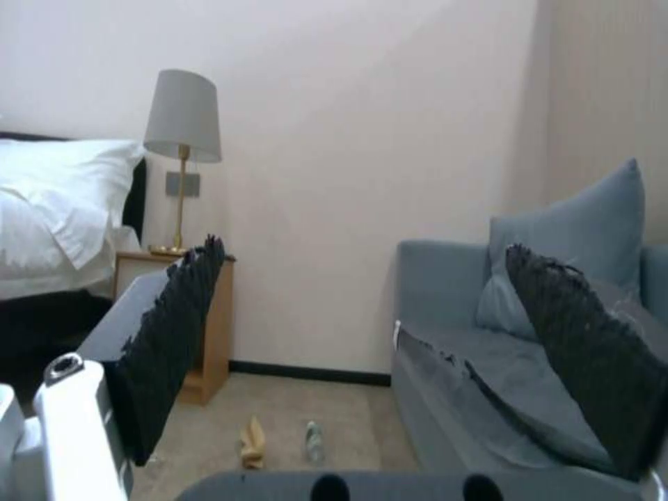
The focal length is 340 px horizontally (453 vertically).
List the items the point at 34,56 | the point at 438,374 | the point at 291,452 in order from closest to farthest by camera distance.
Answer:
1. the point at 438,374
2. the point at 291,452
3. the point at 34,56

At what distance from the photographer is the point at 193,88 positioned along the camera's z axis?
1.42 metres

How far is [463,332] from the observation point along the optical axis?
1287 millimetres

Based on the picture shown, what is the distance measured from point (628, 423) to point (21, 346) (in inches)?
60.58

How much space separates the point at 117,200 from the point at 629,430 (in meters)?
1.83

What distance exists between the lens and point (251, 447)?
3.322 ft

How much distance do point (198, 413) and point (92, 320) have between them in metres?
0.55

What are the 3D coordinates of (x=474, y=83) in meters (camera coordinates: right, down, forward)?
(0.740, -0.670, 1.774)

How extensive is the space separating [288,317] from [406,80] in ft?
3.67

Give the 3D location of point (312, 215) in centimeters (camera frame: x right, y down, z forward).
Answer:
(-11.7, -14.6, 178.0)

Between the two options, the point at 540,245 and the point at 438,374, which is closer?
the point at 438,374

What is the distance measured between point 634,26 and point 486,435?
1.38 m

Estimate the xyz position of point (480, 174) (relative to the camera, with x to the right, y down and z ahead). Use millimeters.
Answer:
(768, -309, 1774)

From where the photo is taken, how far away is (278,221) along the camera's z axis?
1.78 meters

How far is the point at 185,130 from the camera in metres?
1.38

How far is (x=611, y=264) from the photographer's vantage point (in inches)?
42.29

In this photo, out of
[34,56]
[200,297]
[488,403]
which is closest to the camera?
[200,297]

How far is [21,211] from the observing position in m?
1.01

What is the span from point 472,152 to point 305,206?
0.90 metres

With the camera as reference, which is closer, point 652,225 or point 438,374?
point 438,374

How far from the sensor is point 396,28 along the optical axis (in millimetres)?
1768

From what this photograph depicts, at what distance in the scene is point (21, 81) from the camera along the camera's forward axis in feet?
5.78

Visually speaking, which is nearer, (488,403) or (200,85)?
(488,403)
